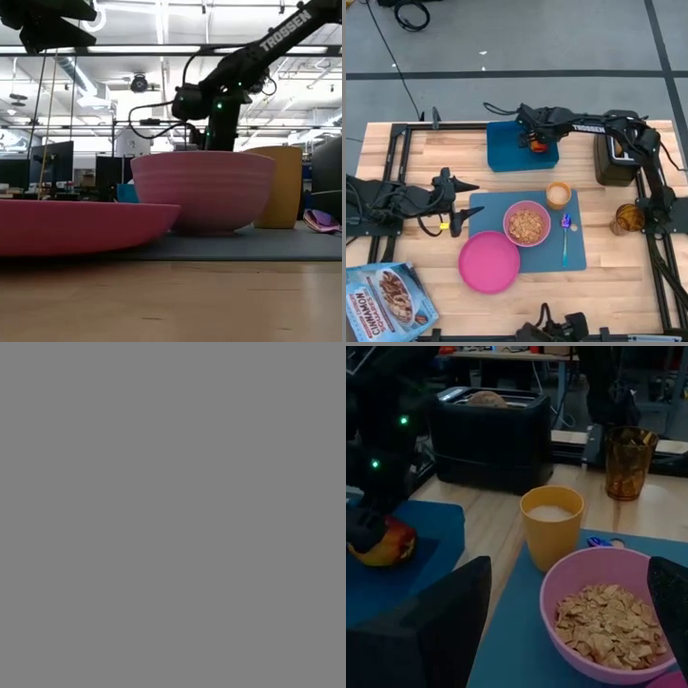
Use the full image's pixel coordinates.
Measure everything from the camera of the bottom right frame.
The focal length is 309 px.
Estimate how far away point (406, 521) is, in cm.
47.9
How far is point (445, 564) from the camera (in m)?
0.44
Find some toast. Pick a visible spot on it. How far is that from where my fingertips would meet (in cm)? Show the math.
Where the fingertips would meet: pixel (575, 574), depth ≈ 11.0 cm
Toast: pixel (487, 398), depth ≈ 53.8 cm
Forward = object depth − fingertip depth = 53.8 − 11.0 = 42.8 cm
Right of the fingertips ≈ -11.6 cm
Down from the fingertips ≈ -23.2 cm
Distance = √(forward² + right² + down²) = √(42.8² + (-11.6)² + (-23.2)²) = 50.0 cm
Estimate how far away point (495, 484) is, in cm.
60.5
